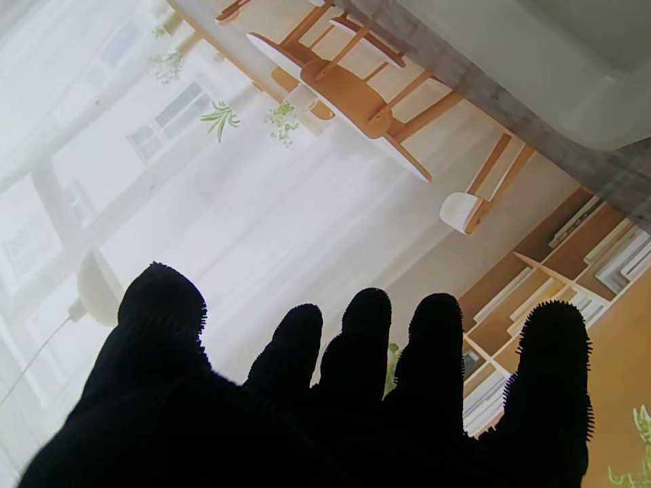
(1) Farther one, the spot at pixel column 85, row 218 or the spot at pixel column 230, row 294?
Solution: the spot at pixel column 85, row 218
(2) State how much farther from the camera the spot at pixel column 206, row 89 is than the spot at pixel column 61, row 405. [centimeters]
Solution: 9.3 centimetres
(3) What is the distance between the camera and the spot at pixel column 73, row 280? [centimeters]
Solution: 56.8 centimetres
